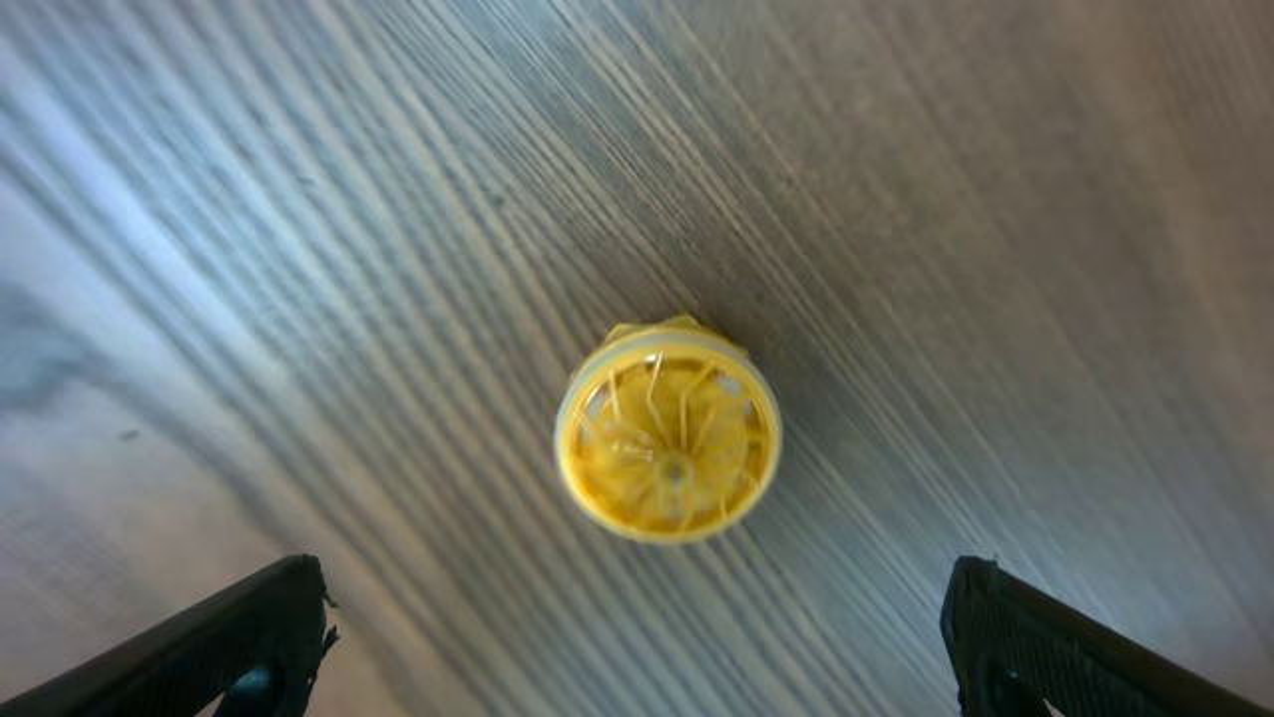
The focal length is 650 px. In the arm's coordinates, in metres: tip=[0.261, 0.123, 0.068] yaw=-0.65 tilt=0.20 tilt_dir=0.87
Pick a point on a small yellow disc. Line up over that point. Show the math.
Small yellow disc: pixel (669, 429)
Where the gripper would land: (633, 451)
Gap right in the picture: about 0.008 m
Gap up in the picture: about 0.006 m
Picture right, in the arm's axes = (cos(yaw), sin(yaw)) = (cos(-0.65), sin(-0.65)) = (0.796, -0.605)
Picture up, in the arm's axes = (-sin(yaw), cos(yaw)) = (0.605, 0.796)
Move = gap right * picture right + gap up * picture up = 0.008 * (0.796, -0.605) + 0.006 * (0.605, 0.796) = (0.010, 0.000) m
Goal = tip + move = (0.261, 0.123) + (0.010, 0.000) = (0.271, 0.123) m
Distance to move = sqrt(0.010^2 + 0.000^2) = 0.010 m
Lined up before the move (within 0.02 m)? 0.010 < 0.02, so yes
